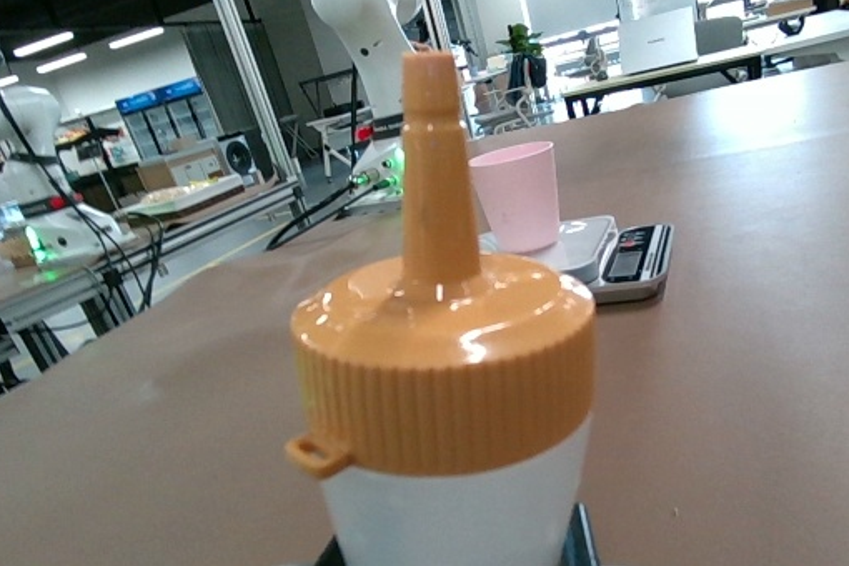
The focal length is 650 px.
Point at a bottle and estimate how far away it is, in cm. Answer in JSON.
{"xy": [446, 355], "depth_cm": 8.4}
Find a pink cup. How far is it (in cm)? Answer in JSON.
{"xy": [513, 177], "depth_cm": 52.4}
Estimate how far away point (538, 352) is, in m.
0.09
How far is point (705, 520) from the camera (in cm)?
27.4
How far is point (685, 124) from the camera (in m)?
1.26
